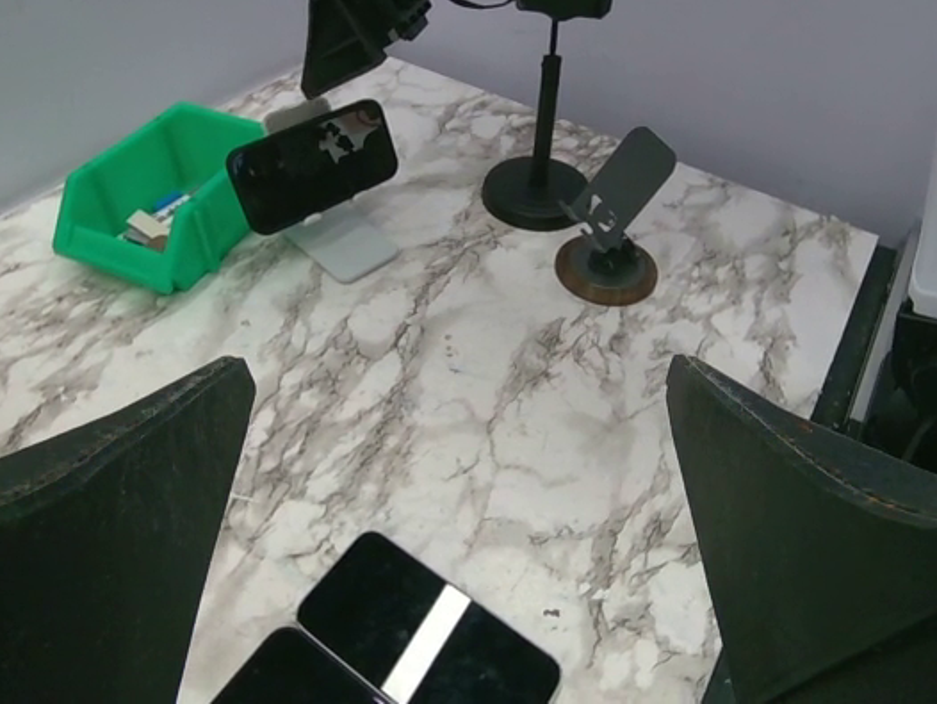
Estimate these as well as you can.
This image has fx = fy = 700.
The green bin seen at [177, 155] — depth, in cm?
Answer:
67.8 cm
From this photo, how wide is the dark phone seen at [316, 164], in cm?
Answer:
7.5 cm
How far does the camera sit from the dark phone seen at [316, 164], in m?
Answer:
0.595 m
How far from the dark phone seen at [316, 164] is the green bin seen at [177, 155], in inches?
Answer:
7.1 in
